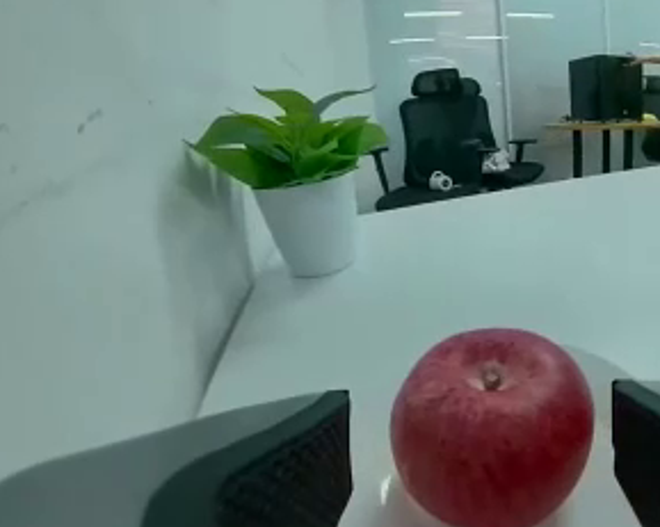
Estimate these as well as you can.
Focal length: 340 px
Could you figure out which of the point at (590, 53) and the point at (314, 455) is farther away?
a: the point at (314, 455)
b: the point at (590, 53)
b

For this image, determine the depth of the point at (345, 55).
a: 12.49 m
b: 2.43 m
c: 7.24 m
d: 4.20 m
b

is the point at (275, 341) more distant from the lens than the point at (359, 71)
a: No
b: Yes
a

What's farther from the viewpoint: the point at (640, 206) or the point at (444, 42)?
a: the point at (640, 206)
b: the point at (444, 42)
b

The point at (640, 206) is how far from the point at (444, 42)?
a: 4.84 m
b: 2.67 m
b

